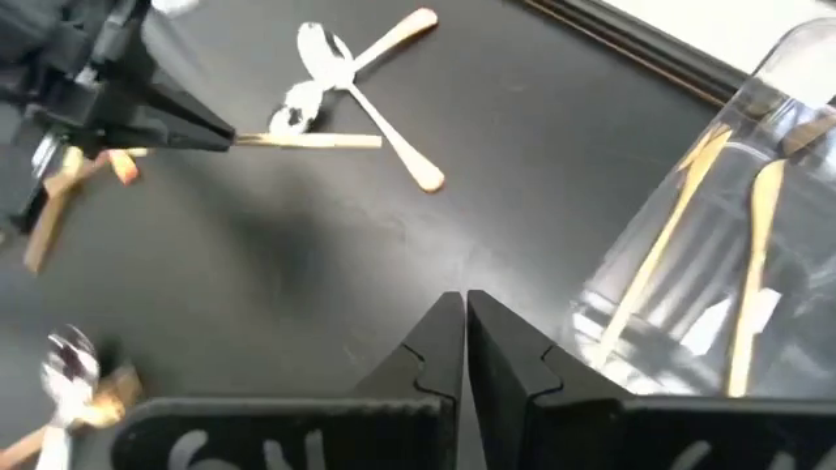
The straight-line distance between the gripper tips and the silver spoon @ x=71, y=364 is 13.8 inches.
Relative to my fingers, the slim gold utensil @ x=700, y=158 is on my right.
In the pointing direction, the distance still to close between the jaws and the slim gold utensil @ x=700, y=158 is 9.4 inches.
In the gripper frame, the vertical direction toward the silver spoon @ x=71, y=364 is down.
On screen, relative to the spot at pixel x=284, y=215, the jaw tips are lower.
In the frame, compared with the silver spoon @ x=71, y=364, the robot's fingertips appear higher.
